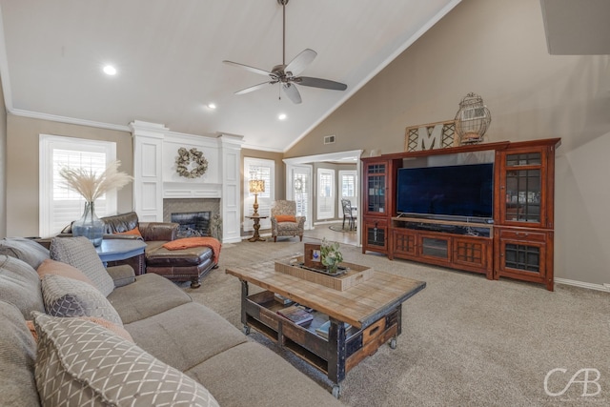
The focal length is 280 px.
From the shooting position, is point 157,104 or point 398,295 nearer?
point 398,295

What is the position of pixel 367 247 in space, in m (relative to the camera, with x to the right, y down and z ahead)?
(1.19, 0.84, 5.35)

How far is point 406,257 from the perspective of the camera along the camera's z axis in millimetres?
4785

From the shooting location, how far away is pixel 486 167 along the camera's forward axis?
161 inches

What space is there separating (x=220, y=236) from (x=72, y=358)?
6.02 metres

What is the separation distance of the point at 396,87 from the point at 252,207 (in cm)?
428

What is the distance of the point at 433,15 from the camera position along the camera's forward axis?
469 cm

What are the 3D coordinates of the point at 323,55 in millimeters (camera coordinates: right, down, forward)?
(325, -2585, 4902)

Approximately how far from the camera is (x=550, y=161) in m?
3.46

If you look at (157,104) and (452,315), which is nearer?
(452,315)

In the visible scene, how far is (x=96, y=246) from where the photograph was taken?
2.80m

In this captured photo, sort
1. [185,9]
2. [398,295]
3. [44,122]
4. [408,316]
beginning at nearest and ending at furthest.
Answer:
[398,295] → [408,316] → [185,9] → [44,122]

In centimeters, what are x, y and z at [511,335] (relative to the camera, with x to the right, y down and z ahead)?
(175, 112, 238)

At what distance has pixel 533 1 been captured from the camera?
3865 millimetres

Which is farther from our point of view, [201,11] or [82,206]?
[82,206]

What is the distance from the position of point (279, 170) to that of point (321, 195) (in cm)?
240

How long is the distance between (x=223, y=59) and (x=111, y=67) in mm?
1560

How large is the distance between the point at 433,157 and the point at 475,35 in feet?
6.41

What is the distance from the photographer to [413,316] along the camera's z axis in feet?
8.87

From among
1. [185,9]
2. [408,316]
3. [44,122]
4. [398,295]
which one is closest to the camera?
[398,295]

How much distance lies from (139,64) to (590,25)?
16.4 ft

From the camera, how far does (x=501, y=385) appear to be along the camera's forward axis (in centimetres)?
178

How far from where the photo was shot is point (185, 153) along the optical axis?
5.89 metres
